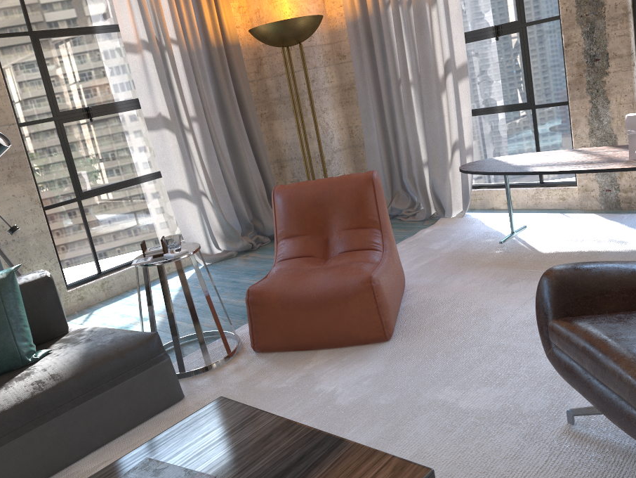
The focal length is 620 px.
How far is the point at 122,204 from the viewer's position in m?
5.08

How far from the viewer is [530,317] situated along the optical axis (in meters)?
3.08

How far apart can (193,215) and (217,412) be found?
11.0 feet

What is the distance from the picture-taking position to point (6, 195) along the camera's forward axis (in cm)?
437

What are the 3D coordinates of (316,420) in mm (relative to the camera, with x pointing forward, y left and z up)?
(2544, 7, -735)

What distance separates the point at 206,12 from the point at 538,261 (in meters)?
3.43

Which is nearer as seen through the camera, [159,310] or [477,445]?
[477,445]

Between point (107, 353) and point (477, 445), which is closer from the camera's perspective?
point (477, 445)

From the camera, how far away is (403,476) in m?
1.60

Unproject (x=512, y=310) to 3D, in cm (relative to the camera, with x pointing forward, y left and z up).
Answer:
(320, -100, -37)

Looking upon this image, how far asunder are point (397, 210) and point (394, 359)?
284 cm

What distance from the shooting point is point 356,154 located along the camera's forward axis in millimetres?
6170

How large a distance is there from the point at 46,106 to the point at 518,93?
3.63 meters

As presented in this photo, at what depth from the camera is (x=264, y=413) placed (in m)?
2.05

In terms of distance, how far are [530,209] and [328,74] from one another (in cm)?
227

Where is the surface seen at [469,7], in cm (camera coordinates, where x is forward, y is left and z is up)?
(498, -121, 186)

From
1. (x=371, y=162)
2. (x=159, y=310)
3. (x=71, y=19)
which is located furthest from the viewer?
(x=371, y=162)

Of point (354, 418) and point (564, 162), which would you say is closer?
point (354, 418)

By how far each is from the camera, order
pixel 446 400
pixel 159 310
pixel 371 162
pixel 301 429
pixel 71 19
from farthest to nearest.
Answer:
pixel 371 162 > pixel 71 19 > pixel 159 310 > pixel 446 400 > pixel 301 429

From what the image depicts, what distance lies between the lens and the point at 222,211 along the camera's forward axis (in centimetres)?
540

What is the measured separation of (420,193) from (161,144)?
2214 millimetres

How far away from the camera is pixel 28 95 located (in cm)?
452

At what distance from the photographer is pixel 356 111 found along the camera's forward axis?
599 centimetres
